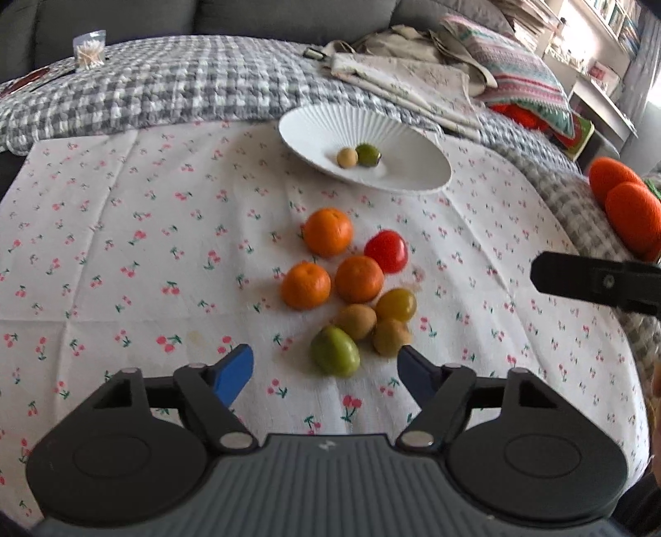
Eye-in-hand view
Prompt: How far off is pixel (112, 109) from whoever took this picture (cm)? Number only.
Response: 30.7

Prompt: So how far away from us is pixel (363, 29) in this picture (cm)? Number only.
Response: 68.1

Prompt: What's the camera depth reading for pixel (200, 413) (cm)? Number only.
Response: 6.9

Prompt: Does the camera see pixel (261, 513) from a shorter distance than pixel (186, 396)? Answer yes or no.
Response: Yes.

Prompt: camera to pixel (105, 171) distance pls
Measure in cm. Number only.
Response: 27.8

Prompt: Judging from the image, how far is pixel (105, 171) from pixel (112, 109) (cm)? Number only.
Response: 12.3

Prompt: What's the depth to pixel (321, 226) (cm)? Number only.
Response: 24.7

